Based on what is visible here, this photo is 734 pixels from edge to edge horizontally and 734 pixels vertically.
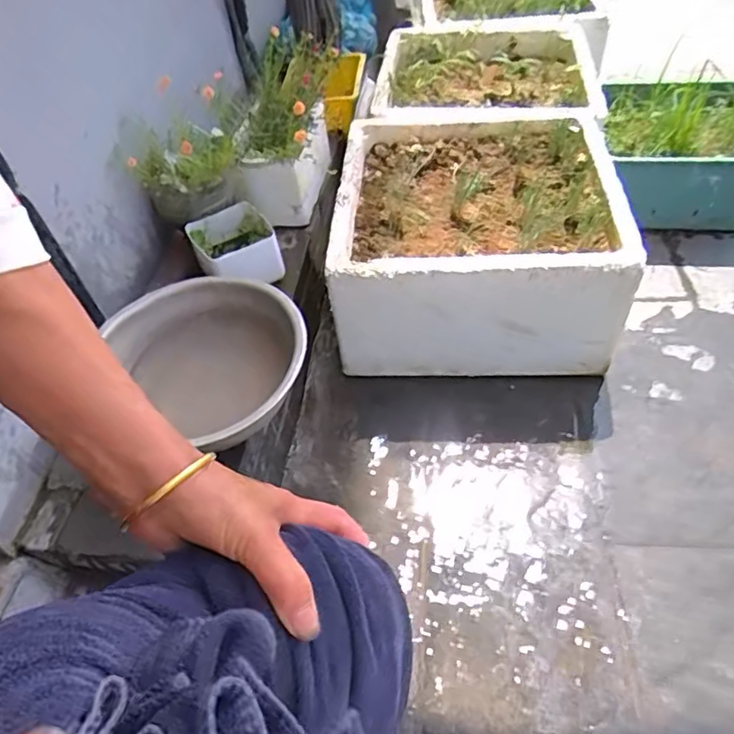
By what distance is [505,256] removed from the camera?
99.1 cm

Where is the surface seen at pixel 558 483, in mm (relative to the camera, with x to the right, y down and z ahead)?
(342, 208, 1027)

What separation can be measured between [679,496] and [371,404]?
0.588 m

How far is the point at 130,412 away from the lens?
298 mm

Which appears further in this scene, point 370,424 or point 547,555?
point 370,424

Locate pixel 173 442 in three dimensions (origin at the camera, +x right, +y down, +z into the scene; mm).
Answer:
(-102, 40, 303)

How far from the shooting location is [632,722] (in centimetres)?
78.7

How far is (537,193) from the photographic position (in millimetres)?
1100

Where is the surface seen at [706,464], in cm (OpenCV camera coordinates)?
(59.4, 17.0, 100.7)

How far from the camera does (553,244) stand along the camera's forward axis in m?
1.058

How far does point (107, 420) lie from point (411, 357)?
0.891m

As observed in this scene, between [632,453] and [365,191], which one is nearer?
[632,453]

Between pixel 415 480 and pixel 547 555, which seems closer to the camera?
pixel 547 555

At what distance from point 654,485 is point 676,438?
0.111 metres

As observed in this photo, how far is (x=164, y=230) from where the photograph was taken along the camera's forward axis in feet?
4.161

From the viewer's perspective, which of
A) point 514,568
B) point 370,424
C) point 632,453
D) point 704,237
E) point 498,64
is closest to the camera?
point 514,568

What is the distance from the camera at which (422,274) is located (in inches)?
39.37

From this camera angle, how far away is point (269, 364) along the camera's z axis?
3.537 feet

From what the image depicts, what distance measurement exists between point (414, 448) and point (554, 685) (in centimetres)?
45.4

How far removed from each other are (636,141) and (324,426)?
986 millimetres

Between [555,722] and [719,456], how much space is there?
0.537 meters

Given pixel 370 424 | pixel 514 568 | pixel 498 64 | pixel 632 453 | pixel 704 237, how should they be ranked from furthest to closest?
pixel 498 64 > pixel 704 237 > pixel 370 424 > pixel 632 453 > pixel 514 568

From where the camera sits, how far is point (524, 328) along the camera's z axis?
106.5 cm
